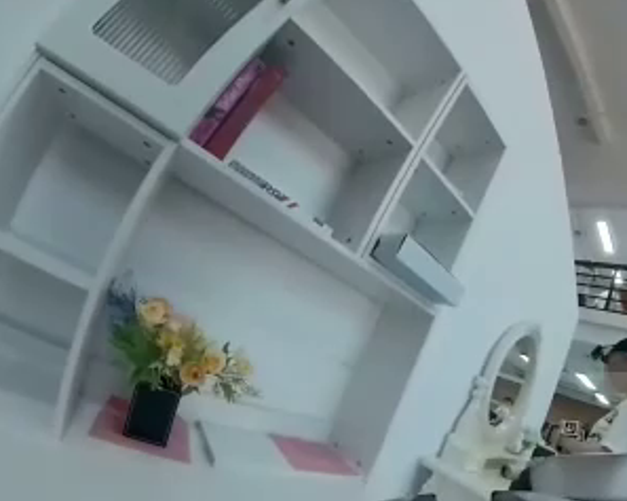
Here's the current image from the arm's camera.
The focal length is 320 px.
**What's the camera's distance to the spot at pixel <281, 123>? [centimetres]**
Estimated at 93.8cm.

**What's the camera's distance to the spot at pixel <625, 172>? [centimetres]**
Estimated at 344.3cm.

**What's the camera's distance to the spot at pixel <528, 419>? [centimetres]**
Estimated at 154.5cm.

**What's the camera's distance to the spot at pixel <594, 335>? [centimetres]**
Estimated at 291.8cm.

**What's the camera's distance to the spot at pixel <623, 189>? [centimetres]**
Estimated at 347.9cm.

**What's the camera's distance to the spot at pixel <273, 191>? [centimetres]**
Estimated at 72.3cm.

